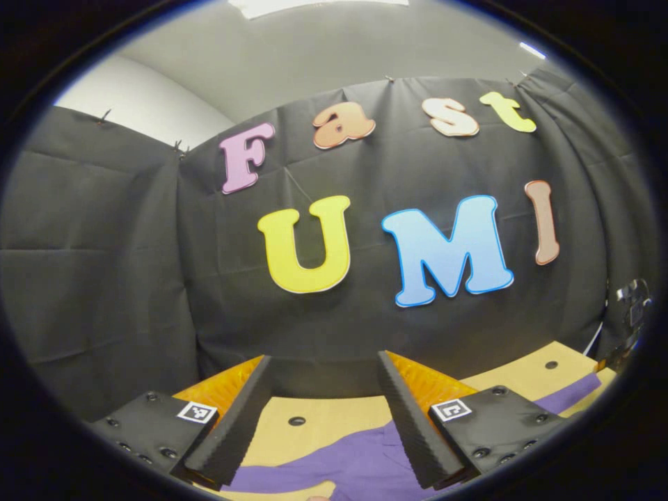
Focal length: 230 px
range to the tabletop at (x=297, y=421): 55 cm
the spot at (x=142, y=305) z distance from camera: 70 cm
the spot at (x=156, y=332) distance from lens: 73 cm
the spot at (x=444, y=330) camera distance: 62 cm
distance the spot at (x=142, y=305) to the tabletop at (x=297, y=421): 86 cm
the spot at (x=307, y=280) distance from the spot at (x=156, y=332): 81 cm
